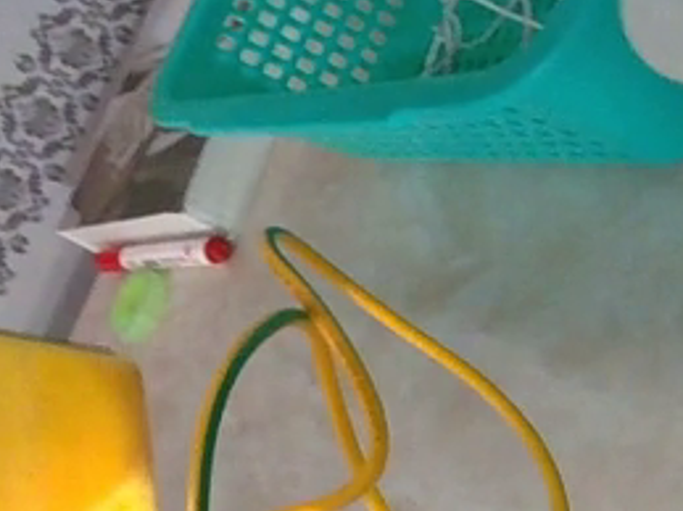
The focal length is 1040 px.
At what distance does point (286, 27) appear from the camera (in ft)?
1.66

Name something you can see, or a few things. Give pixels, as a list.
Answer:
- yellow cable (544, 459)

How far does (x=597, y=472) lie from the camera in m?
0.34

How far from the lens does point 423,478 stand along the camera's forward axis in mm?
395

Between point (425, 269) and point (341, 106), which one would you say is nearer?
point (341, 106)

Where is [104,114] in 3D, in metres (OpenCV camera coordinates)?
(-0.179, -0.107, 0.768)

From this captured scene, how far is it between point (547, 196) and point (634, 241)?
0.163 ft

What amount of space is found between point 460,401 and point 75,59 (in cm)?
47.4

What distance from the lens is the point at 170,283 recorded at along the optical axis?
61.7 centimetres

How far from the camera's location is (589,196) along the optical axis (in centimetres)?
40.0

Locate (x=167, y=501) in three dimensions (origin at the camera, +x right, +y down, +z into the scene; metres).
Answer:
(-0.087, 0.123, 0.512)

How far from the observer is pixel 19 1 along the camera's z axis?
726mm

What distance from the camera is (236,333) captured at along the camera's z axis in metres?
0.54

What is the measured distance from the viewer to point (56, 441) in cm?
14.7

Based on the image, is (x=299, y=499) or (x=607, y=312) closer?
(x=607, y=312)

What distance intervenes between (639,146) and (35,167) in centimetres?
50.1

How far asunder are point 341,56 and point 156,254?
0.17 m

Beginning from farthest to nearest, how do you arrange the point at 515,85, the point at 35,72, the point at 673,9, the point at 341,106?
the point at 35,72 > the point at 341,106 > the point at 515,85 > the point at 673,9
